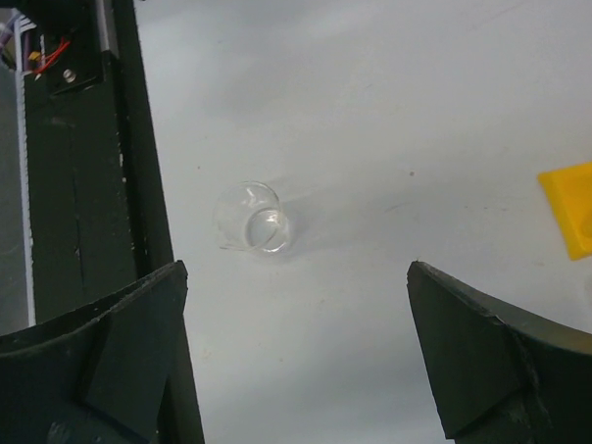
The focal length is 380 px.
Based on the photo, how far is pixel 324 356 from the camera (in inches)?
13.29

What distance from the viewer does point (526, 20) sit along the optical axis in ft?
1.24

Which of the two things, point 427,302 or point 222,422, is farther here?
point 222,422

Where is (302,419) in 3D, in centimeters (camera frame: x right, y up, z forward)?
(0.6, -17.1, 32.8)

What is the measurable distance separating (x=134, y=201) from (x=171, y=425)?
23.0 centimetres

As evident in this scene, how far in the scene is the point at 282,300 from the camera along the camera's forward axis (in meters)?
0.36

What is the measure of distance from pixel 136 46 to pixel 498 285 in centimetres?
48.1

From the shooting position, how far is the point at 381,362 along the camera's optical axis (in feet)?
1.07

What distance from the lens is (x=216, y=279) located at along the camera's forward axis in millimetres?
376

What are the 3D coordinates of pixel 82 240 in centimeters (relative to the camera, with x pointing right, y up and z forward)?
(-22.9, -2.0, 41.1)

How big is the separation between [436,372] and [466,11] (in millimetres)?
404

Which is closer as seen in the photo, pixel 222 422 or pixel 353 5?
pixel 222 422

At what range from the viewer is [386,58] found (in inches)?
15.65

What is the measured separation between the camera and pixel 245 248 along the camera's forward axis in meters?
0.38

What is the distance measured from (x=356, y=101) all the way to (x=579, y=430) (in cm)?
36.7

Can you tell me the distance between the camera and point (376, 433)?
0.31 meters

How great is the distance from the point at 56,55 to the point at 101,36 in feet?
0.20

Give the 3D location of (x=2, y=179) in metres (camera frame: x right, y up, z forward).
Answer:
(-0.351, 0.050, 0.457)

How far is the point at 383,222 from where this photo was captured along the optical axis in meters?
0.36

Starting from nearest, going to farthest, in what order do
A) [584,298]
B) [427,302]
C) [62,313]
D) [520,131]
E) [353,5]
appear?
[427,302] → [584,298] → [520,131] → [62,313] → [353,5]

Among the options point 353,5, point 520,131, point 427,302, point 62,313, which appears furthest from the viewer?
point 353,5

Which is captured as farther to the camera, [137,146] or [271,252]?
[137,146]

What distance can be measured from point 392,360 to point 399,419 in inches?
1.85
